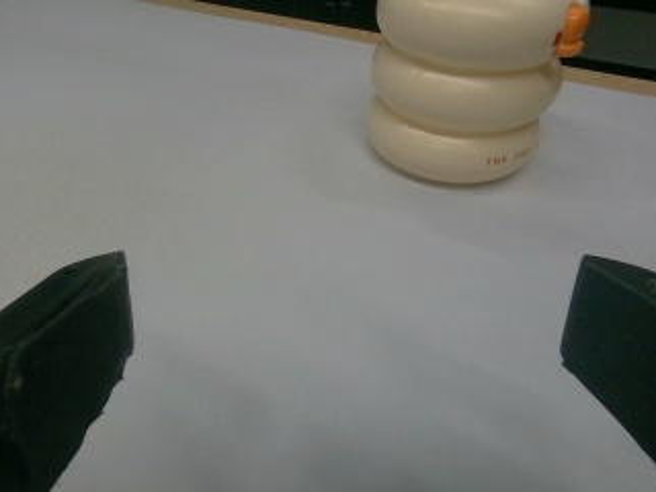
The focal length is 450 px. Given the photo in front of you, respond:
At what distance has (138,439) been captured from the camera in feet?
0.477

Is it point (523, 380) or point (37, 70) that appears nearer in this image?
point (523, 380)

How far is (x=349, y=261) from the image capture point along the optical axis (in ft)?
0.700

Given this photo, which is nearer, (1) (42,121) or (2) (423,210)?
(2) (423,210)

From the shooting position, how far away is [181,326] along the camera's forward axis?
0.591ft

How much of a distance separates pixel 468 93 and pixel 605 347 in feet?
0.554

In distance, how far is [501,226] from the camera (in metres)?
0.238

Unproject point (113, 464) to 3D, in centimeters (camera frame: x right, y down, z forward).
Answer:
(-6.9, 7.1, 13.9)

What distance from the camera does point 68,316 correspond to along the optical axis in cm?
6.4

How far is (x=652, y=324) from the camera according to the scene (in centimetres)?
7.4

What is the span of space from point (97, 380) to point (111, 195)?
0.196 m

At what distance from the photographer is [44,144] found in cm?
28.0

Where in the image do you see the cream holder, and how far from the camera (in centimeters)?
(462, 93), 22.3 centimeters

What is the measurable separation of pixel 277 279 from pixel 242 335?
0.110 feet

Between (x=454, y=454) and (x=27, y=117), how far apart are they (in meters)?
0.341

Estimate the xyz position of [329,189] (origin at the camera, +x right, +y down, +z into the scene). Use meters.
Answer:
(0.000, -0.032, 0.255)

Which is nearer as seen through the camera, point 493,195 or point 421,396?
point 421,396

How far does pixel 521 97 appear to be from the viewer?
0.226 metres
